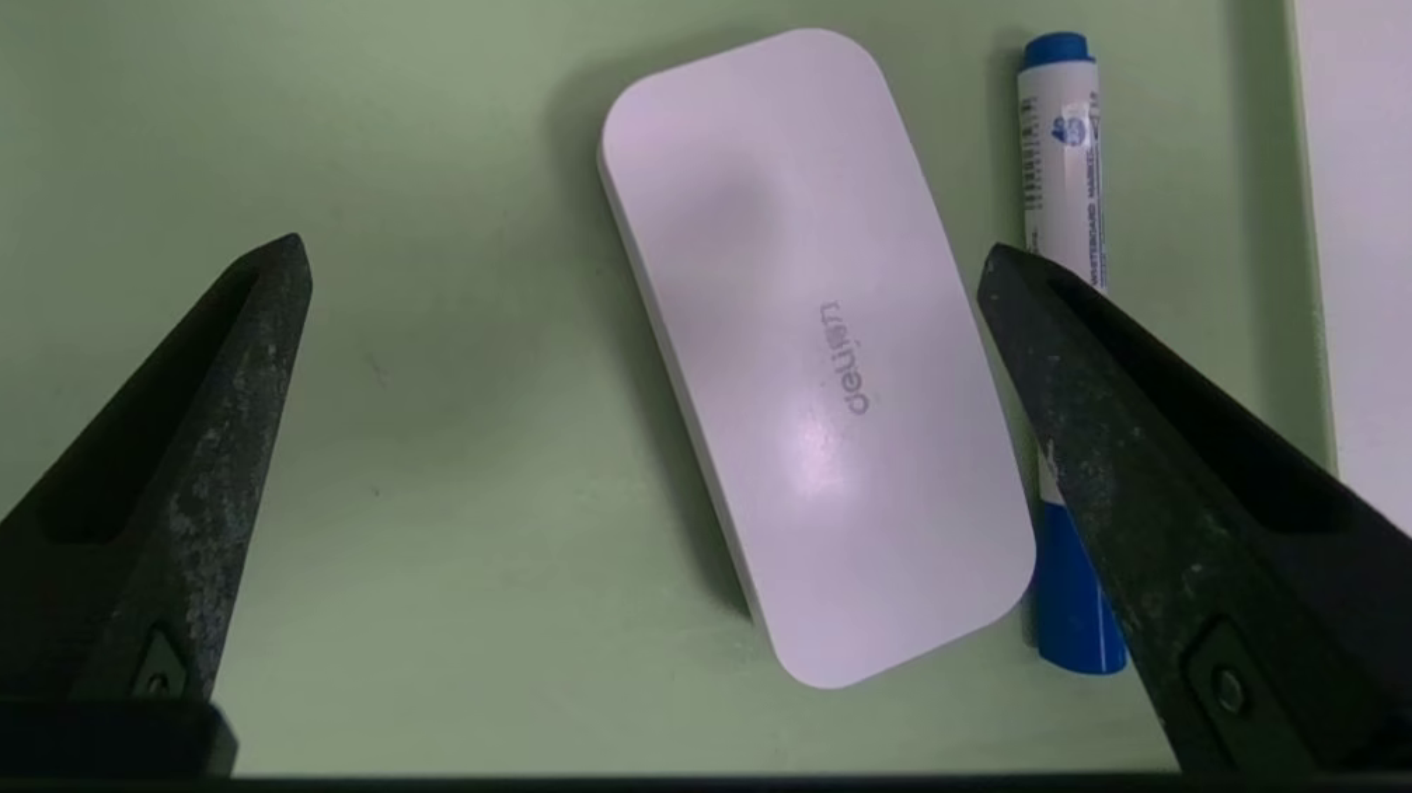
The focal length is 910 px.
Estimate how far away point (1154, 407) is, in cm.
8.9
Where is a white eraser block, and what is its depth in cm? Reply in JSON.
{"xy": [811, 345], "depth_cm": 17.6}
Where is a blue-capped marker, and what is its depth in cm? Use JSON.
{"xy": [1057, 206], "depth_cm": 20.2}
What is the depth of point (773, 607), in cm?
17.9
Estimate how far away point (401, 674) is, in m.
0.196
